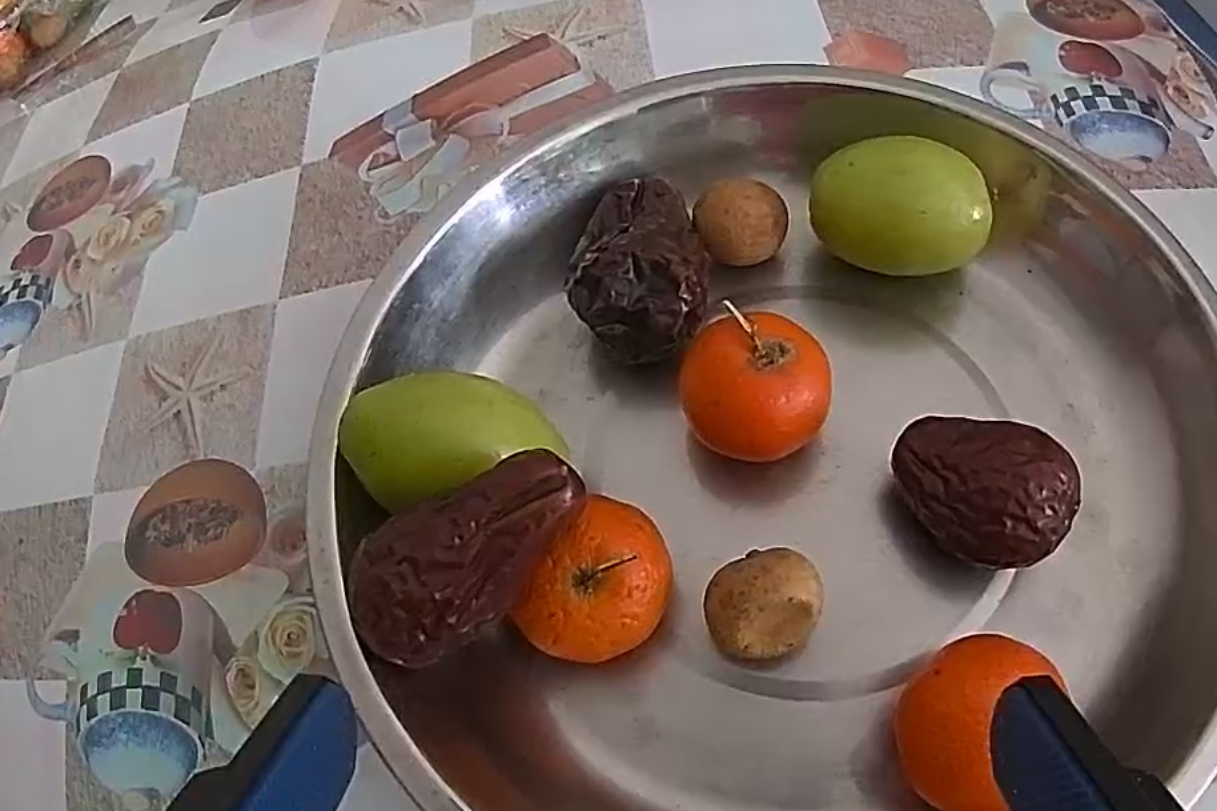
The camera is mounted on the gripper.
On a mirror-reversed display of this view, which side of the small round tan fruit at pixel <763, 602> would the dark brown date at pixel <992, 488> show up on, right or left?
=> Left.
If I'm looking into the lens and want the dark brown date at pixel <992, 488> moved next to the small round tan fruit at pixel <763, 602>, do I move it to my right or left?
=> Right.
